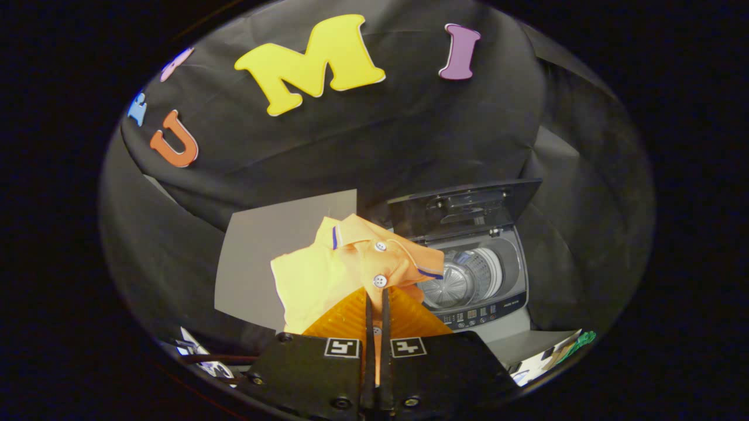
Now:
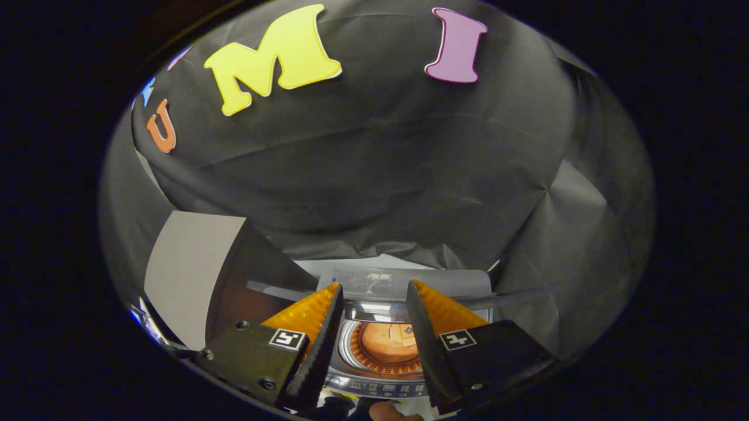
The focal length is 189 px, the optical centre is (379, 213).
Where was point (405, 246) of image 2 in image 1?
hidden
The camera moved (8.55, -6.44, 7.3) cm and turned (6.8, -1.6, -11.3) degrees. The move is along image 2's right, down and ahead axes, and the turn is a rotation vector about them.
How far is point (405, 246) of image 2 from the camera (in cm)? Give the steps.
Same point in image 1: hidden, so can't triangulate
Depth ≈ 112.3 cm
